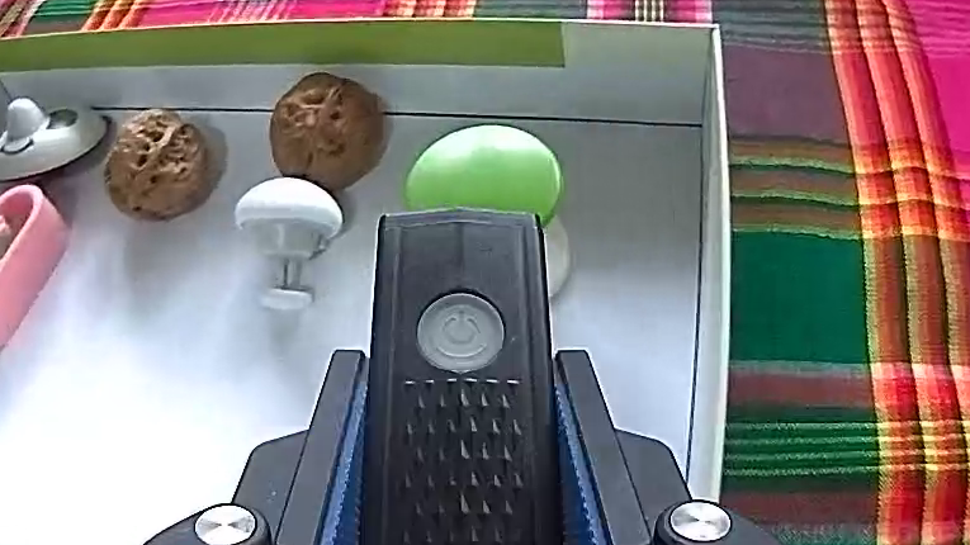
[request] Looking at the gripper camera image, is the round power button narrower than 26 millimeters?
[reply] yes
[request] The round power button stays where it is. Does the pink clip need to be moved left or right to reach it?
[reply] right
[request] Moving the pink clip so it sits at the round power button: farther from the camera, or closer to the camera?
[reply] closer
